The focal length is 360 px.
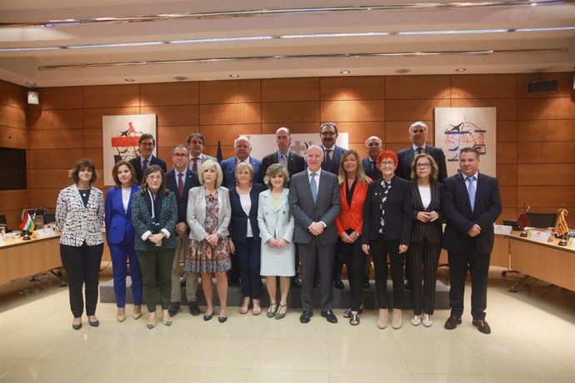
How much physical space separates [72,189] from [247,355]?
2.43 metres

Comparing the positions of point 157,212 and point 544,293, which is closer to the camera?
point 157,212

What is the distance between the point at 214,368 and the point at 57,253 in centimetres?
350

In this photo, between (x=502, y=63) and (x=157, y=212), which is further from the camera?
(x=502, y=63)

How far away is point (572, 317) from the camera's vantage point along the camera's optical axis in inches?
157

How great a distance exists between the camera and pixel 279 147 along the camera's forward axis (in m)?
4.48

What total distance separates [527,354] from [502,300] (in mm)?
1587

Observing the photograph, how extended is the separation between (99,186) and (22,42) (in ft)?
11.2

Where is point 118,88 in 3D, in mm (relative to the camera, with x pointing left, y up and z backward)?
(3767, 2297, -7977)

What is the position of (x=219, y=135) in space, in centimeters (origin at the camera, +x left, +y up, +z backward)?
(148, 122, -778)

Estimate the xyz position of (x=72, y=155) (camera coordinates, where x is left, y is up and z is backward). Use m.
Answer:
(4.91, 0.83, -8.17)

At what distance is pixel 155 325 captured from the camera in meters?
3.74

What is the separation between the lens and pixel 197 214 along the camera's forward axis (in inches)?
148

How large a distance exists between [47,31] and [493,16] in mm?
6679

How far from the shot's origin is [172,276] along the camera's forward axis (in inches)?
160

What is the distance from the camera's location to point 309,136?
7.59 metres

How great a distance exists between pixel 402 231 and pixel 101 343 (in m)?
3.07

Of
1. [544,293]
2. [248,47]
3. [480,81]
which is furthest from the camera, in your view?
[480,81]

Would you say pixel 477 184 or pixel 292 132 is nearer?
pixel 477 184

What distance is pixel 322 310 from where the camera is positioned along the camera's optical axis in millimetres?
3852

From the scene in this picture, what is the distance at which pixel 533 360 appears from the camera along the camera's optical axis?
2980mm

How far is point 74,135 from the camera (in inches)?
321

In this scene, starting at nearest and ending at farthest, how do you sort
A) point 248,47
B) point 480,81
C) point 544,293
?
point 544,293 → point 248,47 → point 480,81
